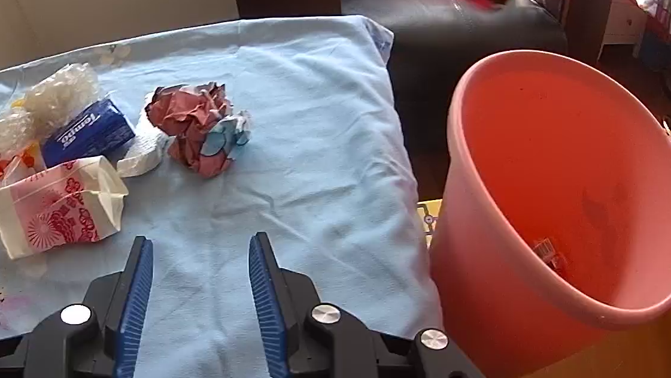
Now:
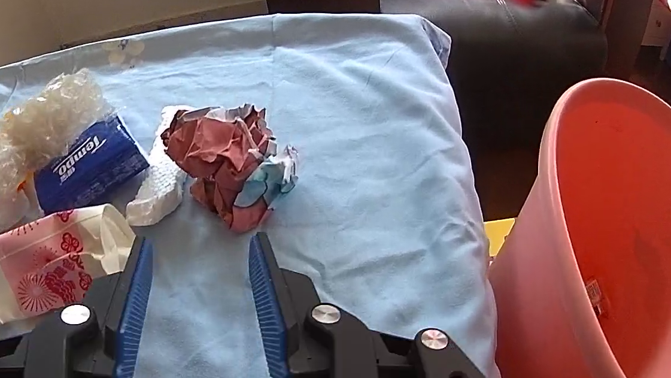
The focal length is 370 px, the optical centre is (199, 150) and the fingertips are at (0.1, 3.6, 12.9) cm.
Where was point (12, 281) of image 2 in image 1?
[23, 221]
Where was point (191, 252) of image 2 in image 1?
[168, 196]
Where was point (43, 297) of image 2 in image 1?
[49, 234]
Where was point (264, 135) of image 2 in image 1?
[223, 102]
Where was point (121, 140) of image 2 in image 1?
[112, 114]
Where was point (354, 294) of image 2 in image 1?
[297, 217]
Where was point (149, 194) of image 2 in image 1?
[135, 154]
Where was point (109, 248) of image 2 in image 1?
[104, 189]
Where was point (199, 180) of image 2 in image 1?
[174, 138]
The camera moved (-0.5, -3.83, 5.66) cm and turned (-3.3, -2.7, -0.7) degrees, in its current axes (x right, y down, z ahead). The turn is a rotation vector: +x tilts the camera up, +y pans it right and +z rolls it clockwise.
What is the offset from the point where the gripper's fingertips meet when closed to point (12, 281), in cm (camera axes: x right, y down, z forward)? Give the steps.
Same point in image 1: (23, 221)
Lens distortion: too large to triangulate
Depth by eye ≈ 17.4 cm
Right of the camera ≈ -10.2 cm
Down from the camera ≈ 7.2 cm
Offset = (right, down, depth) - fingertips = (-10.2, 7.2, 17.4) - (0.1, 3.6, 12.9) = (-10.3, 3.6, 4.5) cm
Between the fingers? no
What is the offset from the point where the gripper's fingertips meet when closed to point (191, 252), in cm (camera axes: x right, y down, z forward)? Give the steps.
Same point in image 1: (168, 196)
Lens distortion: small
With the camera's turn undone = (168, 196) rotated by (3.3, 2.7, 0.7) degrees = (185, 174)
Shift in y = 174 - 252 = -78 px
Pixels from centre = 174 - 150 = 24 px
Depth = (focal length · move down - pixels from centre · move ahead) / shift = (370 · (-3.83) - 24 · 5.66) / (-78) = (-1417.1 - 135.84) / (-78) = -1552.94 / (-78) = 19.9 cm
Right of the camera ≈ -0.4 cm
Down from the camera ≈ 5.7 cm
Offset = (right, down, depth) - fingertips = (-0.4, 5.7, 19.9) - (0.1, 3.6, 12.9) = (-0.5, 2.1, 7.0) cm
Between the fingers? no
